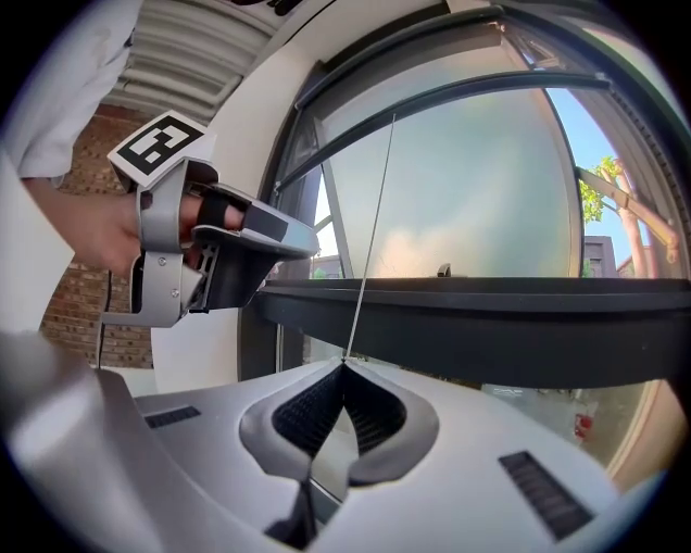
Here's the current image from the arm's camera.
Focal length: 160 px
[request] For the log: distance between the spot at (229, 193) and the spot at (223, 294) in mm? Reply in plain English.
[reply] The vector from the spot at (229, 193) to the spot at (223, 294) has a length of 94 mm.
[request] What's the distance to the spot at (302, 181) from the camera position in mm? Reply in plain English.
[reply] The range from the camera to the spot at (302, 181) is 558 mm.
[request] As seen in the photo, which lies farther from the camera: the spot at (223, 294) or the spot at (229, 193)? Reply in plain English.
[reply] Depth comparison of the spot at (223, 294) and the spot at (229, 193): the farther is the spot at (223, 294).
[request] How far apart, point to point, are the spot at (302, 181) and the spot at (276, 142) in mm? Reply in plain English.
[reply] The distance separating the spot at (302, 181) and the spot at (276, 142) is roughly 194 mm.
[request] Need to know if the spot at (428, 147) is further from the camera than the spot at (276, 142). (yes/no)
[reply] No
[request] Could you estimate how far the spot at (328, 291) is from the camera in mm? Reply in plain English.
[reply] From the lens, the spot at (328, 291) is about 254 mm away.
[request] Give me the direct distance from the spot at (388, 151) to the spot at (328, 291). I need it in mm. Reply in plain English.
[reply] As the crow flies, the spot at (388, 151) to the spot at (328, 291) is 528 mm.
